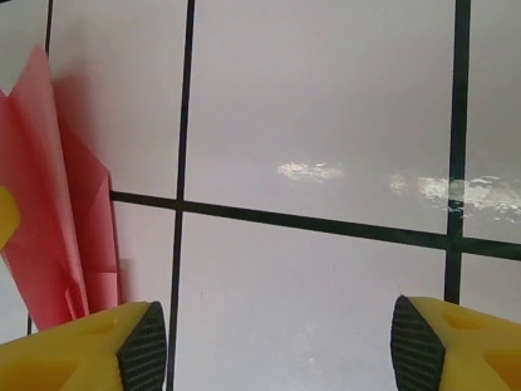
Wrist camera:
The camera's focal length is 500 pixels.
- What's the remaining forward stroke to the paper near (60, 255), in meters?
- 0.10 m
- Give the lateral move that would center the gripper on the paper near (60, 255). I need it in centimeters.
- Left: 9 cm
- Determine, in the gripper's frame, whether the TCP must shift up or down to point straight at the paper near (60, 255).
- Down
